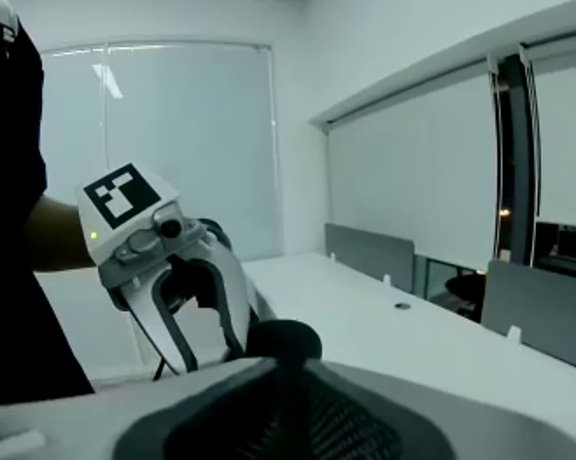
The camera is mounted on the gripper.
the point at [219, 7] depth from viewpoint (m)	1.54
the point at [429, 296] depth from viewpoint (m)	1.18
the point at [212, 55] depth from viewpoint (m)	1.58
the point at [167, 67] depth from viewpoint (m)	1.49
the point at [503, 350] depth from viewpoint (m)	0.63
the point at [450, 63] depth from viewpoint (m)	0.89
